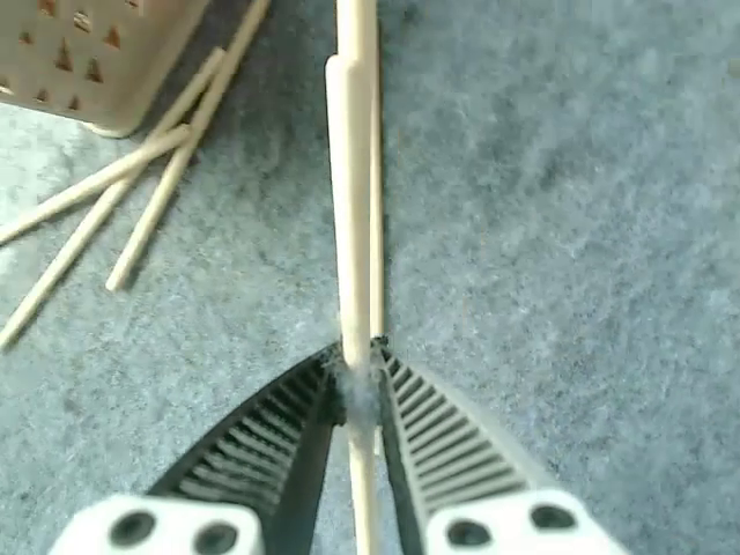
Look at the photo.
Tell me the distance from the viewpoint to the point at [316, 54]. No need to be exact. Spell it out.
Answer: eight inches
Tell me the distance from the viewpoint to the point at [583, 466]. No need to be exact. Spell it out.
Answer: eight inches
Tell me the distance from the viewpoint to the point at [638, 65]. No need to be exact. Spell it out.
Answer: seven inches
